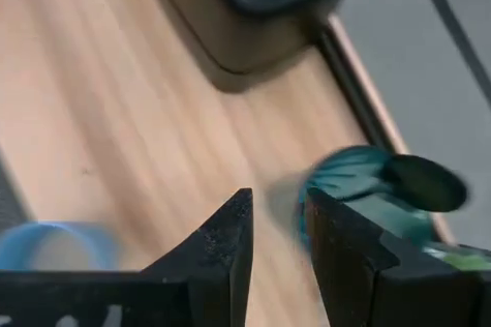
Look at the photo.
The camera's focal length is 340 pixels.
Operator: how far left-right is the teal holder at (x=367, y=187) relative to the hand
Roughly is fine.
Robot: Right by 67 mm
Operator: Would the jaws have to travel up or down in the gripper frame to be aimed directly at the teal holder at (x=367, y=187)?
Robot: Down
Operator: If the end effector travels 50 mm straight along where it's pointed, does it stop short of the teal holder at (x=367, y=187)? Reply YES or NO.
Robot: YES
